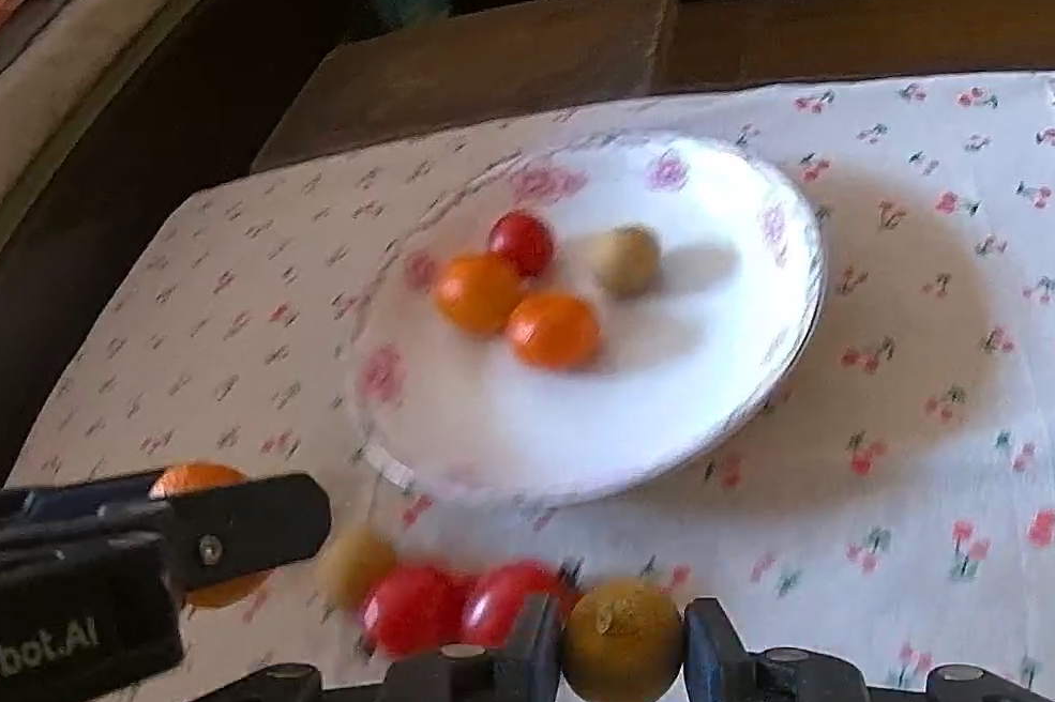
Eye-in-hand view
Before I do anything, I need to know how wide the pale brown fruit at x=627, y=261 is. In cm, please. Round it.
Close to 3 centimeters.
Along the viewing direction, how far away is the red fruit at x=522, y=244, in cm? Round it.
It's about 31 centimeters away.
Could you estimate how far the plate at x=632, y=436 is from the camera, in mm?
I'd say 272 millimeters.
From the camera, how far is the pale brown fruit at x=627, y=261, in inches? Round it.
Somewhere near 12 inches.
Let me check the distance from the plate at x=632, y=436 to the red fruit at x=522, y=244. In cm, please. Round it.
That's roughly 10 centimeters.
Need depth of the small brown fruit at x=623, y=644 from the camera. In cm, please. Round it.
Somewhere near 13 centimeters.
